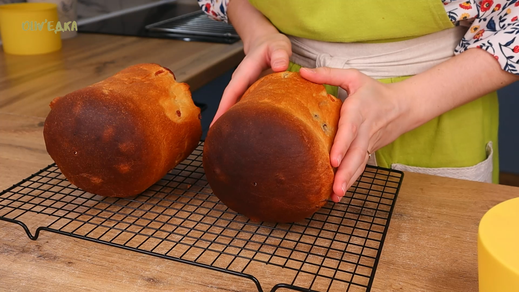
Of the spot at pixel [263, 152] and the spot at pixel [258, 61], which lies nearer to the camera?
the spot at pixel [263, 152]
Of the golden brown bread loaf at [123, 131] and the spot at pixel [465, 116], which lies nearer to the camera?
the golden brown bread loaf at [123, 131]
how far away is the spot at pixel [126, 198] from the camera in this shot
90.9 cm
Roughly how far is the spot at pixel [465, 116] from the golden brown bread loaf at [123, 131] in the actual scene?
47.9 cm
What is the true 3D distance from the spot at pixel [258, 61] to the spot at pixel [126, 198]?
23.7 cm
